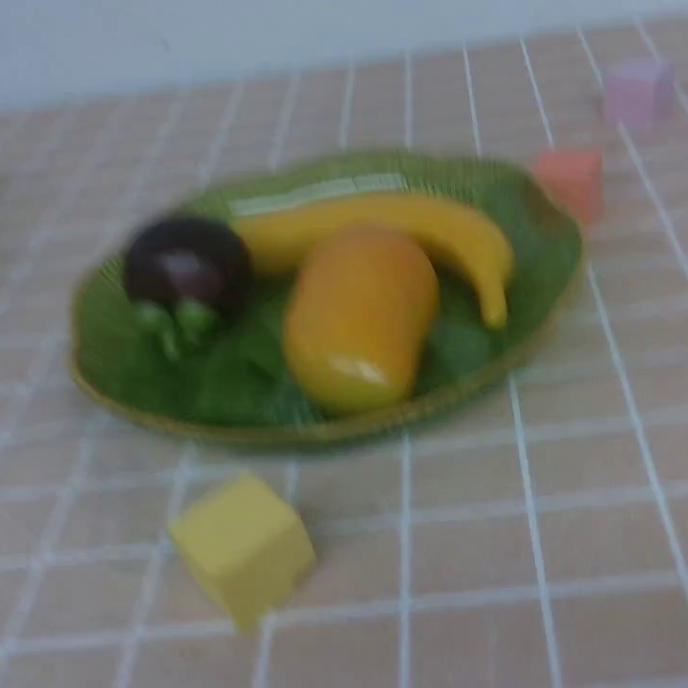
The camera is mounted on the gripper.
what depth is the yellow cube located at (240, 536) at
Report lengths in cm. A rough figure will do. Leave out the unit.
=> 30
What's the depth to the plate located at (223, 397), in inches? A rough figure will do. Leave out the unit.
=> 16
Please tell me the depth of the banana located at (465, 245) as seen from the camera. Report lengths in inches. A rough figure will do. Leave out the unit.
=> 17
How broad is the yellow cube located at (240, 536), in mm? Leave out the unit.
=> 39
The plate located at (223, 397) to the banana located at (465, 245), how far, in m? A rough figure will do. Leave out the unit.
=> 0.14
